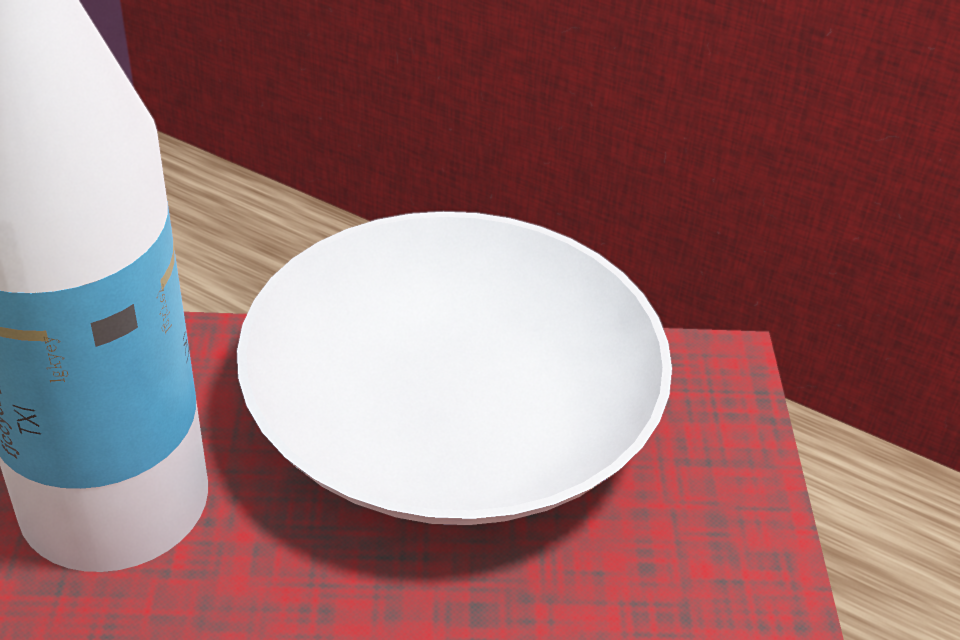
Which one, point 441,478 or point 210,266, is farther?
point 210,266

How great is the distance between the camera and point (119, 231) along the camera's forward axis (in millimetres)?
316

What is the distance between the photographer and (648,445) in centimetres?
44.3

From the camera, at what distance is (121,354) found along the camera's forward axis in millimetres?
339

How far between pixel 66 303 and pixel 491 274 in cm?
19.1

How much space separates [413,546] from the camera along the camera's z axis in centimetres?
40.7

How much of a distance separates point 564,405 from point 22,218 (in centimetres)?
20.9

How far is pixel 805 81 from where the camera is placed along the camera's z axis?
30.79 inches

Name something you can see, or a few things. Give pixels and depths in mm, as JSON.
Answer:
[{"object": "bowl", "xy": [454, 367], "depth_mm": 460}]

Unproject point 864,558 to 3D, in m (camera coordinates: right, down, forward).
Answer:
(0.124, 0.077, 0.413)

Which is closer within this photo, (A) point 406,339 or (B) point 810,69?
(A) point 406,339

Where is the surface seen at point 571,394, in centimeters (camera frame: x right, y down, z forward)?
(3.2, 2.6, 45.0)

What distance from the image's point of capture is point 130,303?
332mm

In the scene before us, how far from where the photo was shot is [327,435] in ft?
1.41

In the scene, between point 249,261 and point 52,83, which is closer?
point 52,83

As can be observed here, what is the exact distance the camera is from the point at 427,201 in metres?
1.02

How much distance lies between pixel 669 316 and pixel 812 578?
55.5 centimetres
